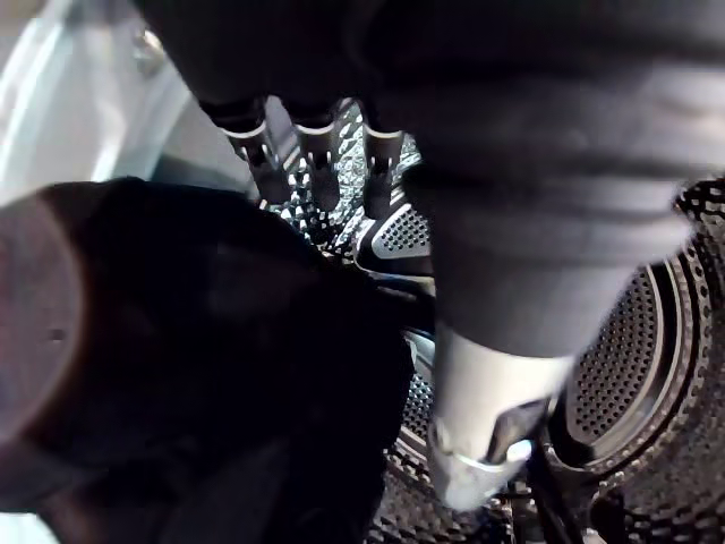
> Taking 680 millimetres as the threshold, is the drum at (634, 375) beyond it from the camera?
no
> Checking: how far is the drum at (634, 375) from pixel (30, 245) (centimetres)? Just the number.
57.3
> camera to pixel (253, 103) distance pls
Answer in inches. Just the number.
3.8
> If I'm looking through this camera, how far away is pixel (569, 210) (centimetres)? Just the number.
4.5
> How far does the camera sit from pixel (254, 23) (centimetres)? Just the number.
4.8
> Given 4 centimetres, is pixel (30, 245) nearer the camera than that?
no
